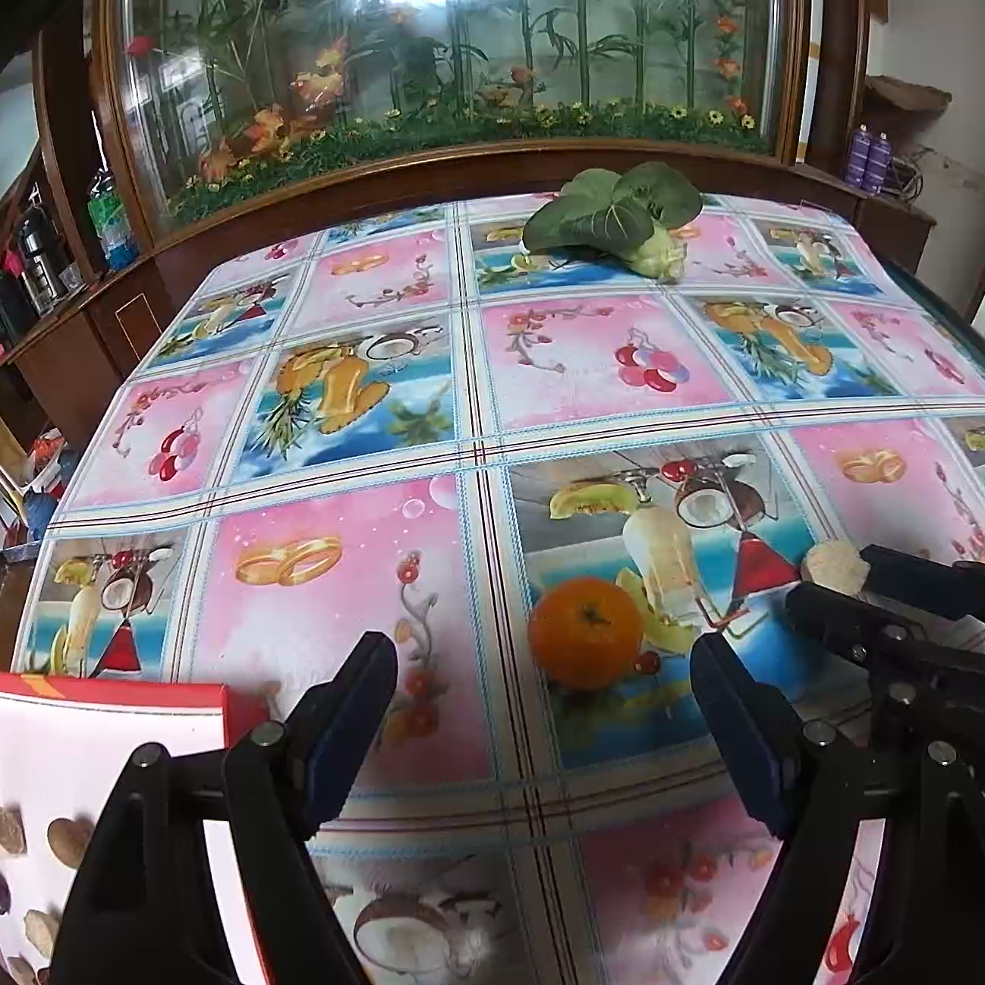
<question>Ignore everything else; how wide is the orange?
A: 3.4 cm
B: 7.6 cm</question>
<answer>A</answer>
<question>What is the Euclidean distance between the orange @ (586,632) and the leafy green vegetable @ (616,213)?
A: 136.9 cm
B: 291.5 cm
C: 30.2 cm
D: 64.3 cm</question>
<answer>C</answer>
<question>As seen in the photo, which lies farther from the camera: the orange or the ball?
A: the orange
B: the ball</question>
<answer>B</answer>
